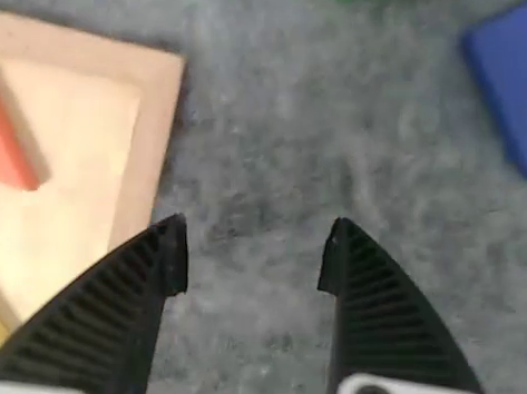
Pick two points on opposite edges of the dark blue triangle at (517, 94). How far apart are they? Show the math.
Physical size ~ 5.0 cm
Endpoints: (517, 3), (517, 169)
Size in pixels = 169 - 3 = 166 px
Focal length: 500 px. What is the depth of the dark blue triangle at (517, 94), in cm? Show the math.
Distance from the camera = focal length * physical size / size in pixels = 500 * 5.0 / 166 = 15.1 cm
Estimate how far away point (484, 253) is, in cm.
16.0
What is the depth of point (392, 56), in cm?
15.4
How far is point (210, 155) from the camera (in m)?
0.15
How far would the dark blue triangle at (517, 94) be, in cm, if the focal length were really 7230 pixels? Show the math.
Distance from the camera = focal length * physical size / size in pixels = 7230 * 5.0 / 166 = 217.8 cm
